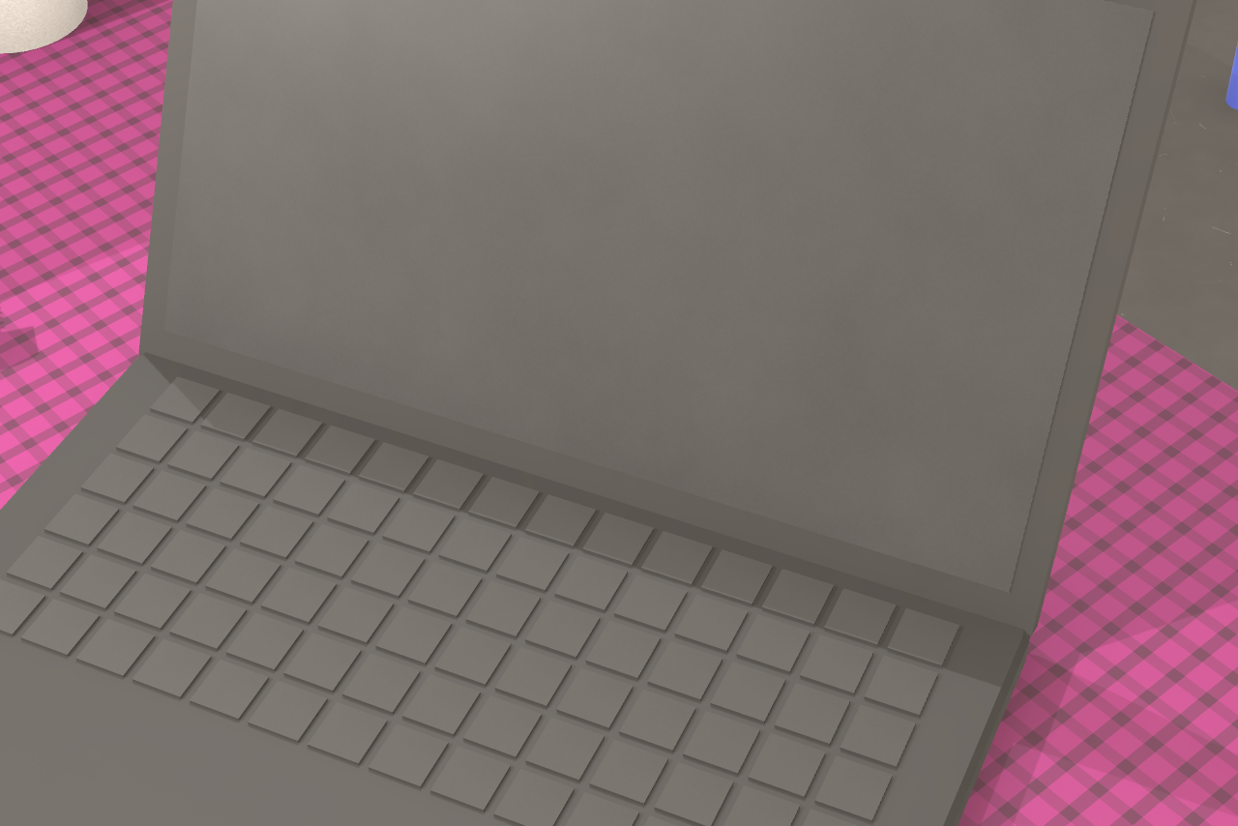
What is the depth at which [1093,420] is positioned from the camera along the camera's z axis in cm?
69.2

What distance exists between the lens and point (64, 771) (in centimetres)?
58.7

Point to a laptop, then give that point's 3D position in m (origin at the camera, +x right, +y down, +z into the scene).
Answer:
(583, 413), at (-0.011, 0.000, 0.651)

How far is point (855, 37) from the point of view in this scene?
1.935 ft

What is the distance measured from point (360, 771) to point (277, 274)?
0.571 ft

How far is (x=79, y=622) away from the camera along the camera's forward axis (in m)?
0.624

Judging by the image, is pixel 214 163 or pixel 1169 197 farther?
pixel 1169 197

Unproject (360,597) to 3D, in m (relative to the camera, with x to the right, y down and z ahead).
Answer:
(-0.075, 0.053, 0.628)

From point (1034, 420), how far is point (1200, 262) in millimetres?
1187

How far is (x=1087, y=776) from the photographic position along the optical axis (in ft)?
1.943

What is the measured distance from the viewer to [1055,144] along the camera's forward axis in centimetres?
57.6

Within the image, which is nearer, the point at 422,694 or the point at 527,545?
the point at 422,694

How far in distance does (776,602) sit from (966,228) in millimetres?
120

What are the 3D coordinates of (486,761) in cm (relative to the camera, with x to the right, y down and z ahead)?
(-3.6, 9.4, 58.5)

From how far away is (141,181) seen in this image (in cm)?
79.4

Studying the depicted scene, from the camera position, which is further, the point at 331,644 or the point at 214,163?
the point at 214,163

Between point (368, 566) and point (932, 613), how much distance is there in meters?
0.165

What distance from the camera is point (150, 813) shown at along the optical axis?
22.68 inches
